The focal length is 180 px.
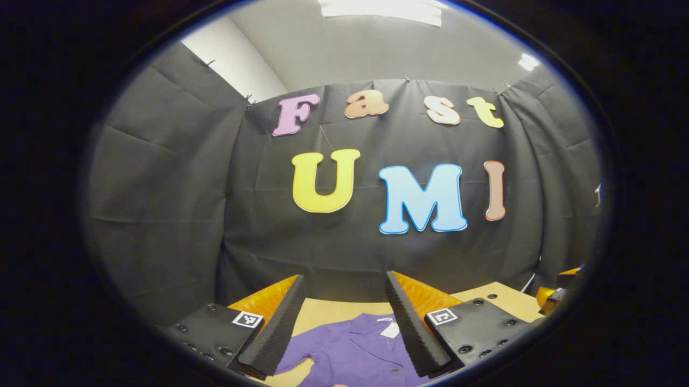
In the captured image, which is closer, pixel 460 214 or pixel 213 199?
pixel 460 214

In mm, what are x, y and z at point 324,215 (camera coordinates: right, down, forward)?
(-89, 94, 741)

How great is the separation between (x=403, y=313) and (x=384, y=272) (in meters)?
0.628

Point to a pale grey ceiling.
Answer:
(376, 49)

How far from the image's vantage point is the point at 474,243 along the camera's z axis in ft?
1.920

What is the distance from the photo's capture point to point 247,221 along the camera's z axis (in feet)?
2.752

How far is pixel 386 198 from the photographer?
0.697 m

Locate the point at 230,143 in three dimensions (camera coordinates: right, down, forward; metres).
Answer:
(-0.870, -0.456, 1.032)

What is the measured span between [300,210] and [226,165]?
2.479 ft

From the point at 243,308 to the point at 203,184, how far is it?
1.097 meters

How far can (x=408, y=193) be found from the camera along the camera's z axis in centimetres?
65.4

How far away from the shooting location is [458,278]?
0.576 m

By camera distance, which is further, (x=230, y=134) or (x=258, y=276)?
(x=230, y=134)

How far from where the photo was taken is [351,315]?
53.2 centimetres

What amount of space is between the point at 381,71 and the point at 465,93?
7.298 feet

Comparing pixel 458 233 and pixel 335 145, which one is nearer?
pixel 458 233

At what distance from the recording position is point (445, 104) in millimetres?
741

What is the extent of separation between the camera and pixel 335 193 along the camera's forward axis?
75.6cm
